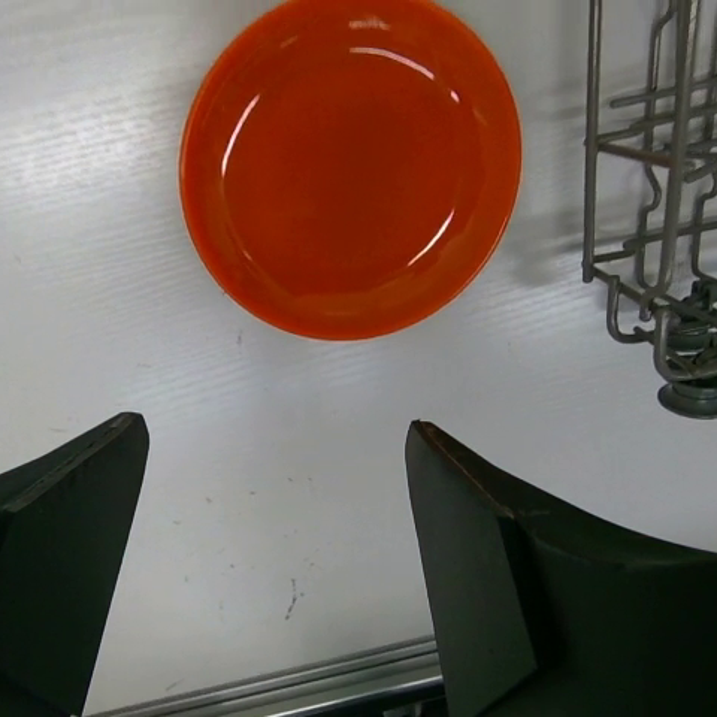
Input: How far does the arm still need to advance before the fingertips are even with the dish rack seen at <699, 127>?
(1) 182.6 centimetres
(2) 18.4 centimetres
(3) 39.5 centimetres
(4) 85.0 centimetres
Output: (2) 18.4 centimetres
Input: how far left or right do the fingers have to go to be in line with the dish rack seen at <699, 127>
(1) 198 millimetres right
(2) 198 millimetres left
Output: (1) 198 millimetres right
